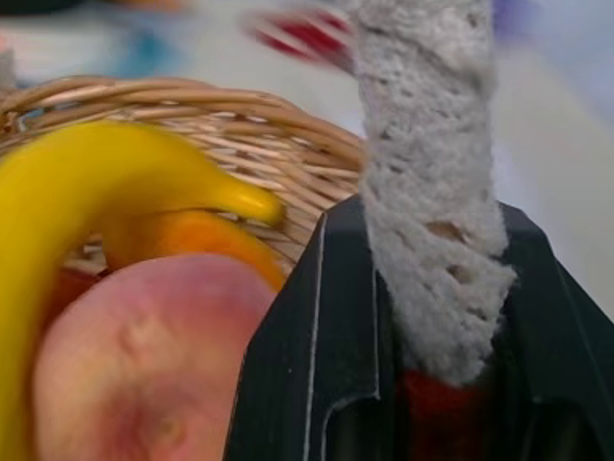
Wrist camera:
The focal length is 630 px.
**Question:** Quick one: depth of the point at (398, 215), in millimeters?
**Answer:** 61 millimeters from the camera.

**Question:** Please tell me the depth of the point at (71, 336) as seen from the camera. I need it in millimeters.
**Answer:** Depth: 141 millimeters.

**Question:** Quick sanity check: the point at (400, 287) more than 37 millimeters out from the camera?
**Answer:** yes

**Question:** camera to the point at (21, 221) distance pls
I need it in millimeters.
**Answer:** Close to 157 millimeters.

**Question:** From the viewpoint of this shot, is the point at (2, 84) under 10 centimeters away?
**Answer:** no

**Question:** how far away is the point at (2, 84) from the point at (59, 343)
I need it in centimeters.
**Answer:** Estimated: 12.8 centimeters.

